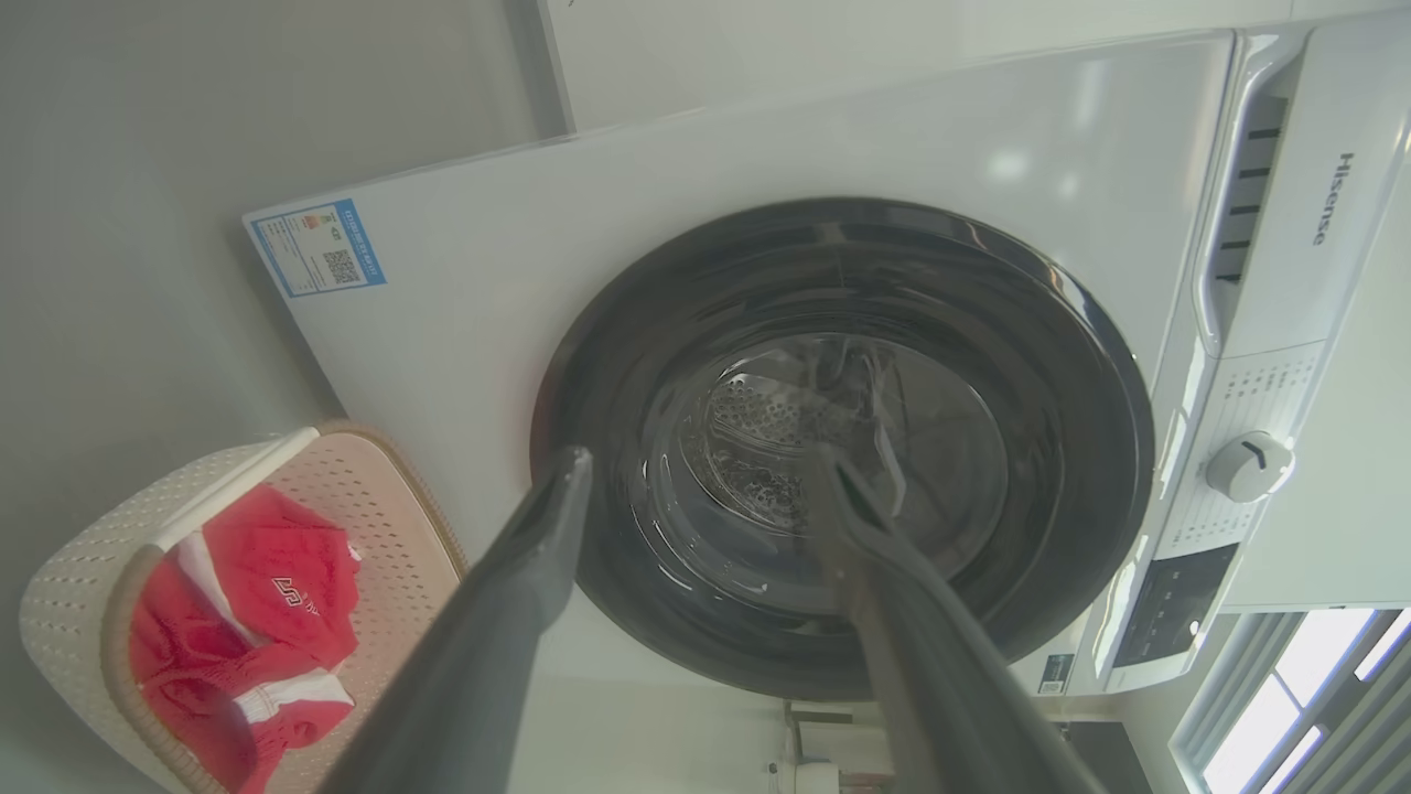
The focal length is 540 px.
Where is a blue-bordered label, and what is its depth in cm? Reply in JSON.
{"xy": [315, 244], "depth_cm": 43.6}
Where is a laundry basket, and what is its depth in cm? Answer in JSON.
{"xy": [335, 467], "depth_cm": 42.9}
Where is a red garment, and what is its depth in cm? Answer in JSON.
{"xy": [243, 693], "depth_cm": 37.3}
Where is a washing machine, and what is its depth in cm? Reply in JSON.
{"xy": [987, 274], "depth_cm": 34.6}
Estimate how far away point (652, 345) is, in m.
0.40
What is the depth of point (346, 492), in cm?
45.3
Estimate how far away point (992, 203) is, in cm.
33.7
